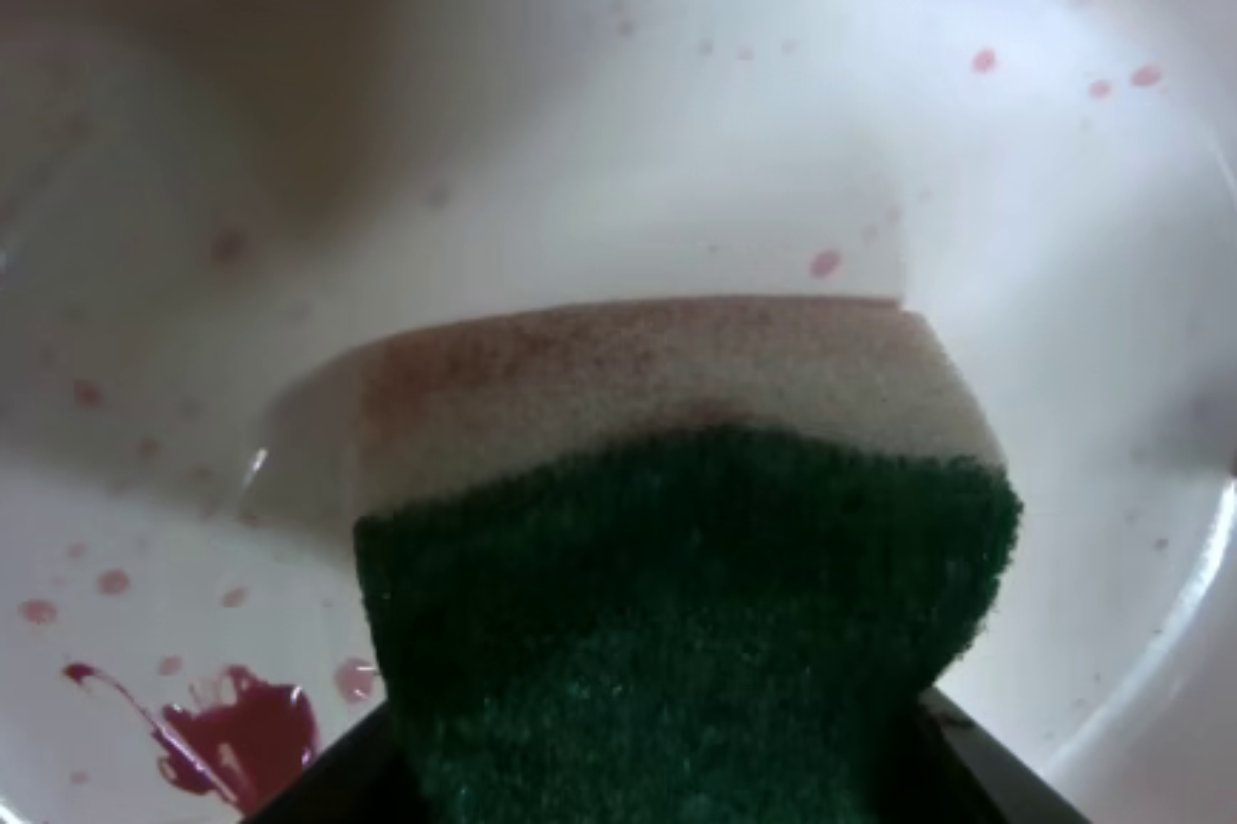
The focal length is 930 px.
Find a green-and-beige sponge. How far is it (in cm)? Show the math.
Location: (696, 563)
Opposite edges: (363, 600), (993, 600)
Size in the image = 993 − 363 = 630 px
Physical size ≈ 5.0 cm
Distance = focal length × physical size / size in the image = 930 × 5.0 / 630 = 7.4 cm
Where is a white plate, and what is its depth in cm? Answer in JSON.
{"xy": [608, 135], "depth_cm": 8.6}
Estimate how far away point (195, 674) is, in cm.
10.7
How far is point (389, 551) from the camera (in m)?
0.067
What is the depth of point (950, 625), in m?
0.076
